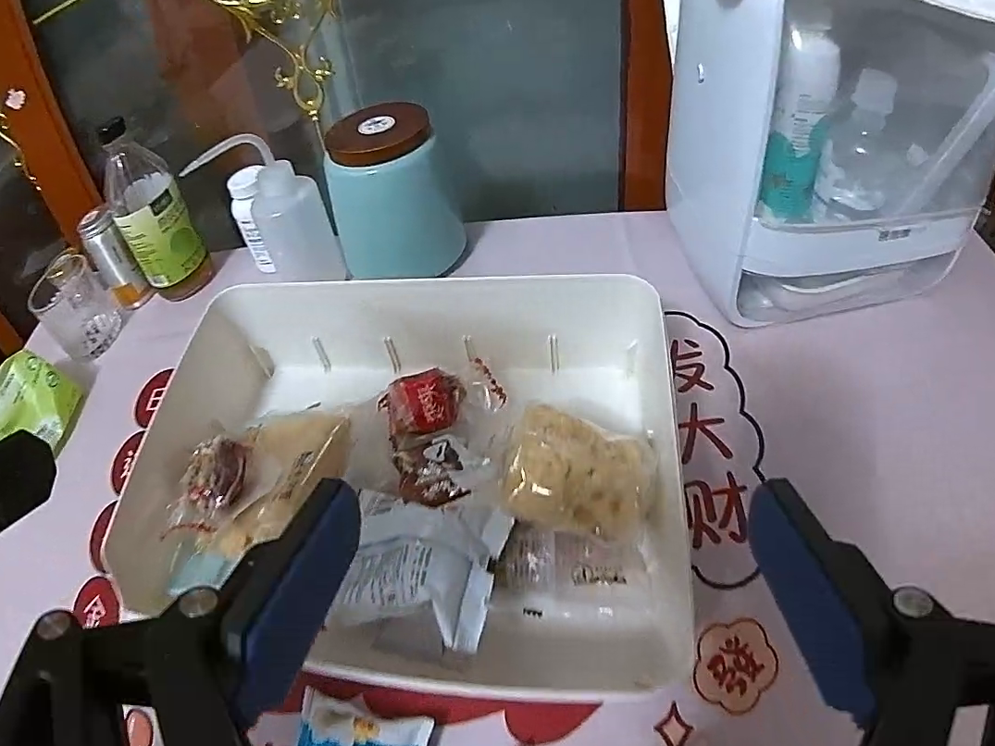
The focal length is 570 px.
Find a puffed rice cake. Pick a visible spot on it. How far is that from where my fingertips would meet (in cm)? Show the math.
Where the fingertips would meet: at (558, 485), depth ≈ 12.9 cm
Puffed rice cake: at (585, 468), depth ≈ 27.9 cm
Forward = object depth - fingertip depth = 27.9 - 12.9 = 15.0 cm
Right of the fingertips ≈ 1.5 cm
Down from the fingertips ≈ 3.3 cm
Distance = sqrt(forward^2 + right^2 + down^2) = sqrt(15.0^2 + 1.5^2 + 3.3^2) = 15.4 cm
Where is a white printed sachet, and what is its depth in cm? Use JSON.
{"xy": [414, 568], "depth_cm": 24.0}
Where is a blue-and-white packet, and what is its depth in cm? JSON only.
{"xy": [363, 735], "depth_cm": 22.5}
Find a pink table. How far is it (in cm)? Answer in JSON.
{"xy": [923, 434], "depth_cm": 35.3}
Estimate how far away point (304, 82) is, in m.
0.454
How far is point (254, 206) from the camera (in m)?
0.415
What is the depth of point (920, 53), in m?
0.281
